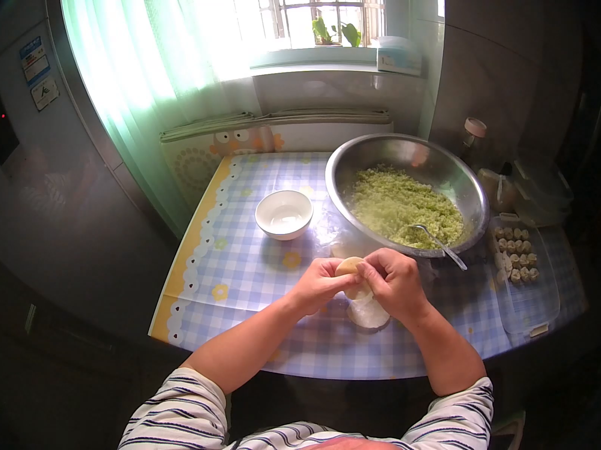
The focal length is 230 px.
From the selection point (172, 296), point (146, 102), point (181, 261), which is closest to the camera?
point (172, 296)

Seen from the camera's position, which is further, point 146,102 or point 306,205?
point 146,102

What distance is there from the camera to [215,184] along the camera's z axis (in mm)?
602

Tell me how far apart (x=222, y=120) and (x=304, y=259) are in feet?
1.656

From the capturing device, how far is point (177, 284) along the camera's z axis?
416 millimetres

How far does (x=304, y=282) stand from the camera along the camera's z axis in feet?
1.067

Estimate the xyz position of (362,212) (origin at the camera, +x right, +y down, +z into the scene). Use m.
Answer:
(0.135, -0.027, 0.489)

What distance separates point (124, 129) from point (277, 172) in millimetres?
680

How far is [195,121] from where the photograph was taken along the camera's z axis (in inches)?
26.09

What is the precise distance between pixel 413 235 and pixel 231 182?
47.4 cm

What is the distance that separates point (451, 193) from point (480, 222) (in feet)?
0.499

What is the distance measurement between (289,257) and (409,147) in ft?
1.175

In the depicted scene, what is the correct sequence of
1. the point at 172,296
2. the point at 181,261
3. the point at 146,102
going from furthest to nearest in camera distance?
1. the point at 146,102
2. the point at 181,261
3. the point at 172,296

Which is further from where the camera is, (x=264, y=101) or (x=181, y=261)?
(x=264, y=101)

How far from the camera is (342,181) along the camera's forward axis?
482 millimetres

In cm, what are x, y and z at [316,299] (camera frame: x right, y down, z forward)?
(2.3, 10.4, 31.0)

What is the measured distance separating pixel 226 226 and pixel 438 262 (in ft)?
1.528

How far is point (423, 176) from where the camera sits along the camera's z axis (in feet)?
1.706

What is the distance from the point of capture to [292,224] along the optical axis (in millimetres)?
453

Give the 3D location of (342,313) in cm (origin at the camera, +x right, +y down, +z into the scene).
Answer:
(7.2, 15.1, 36.7)

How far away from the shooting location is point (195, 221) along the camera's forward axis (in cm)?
52.3

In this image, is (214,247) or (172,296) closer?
(172,296)

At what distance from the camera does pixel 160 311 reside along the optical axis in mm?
378
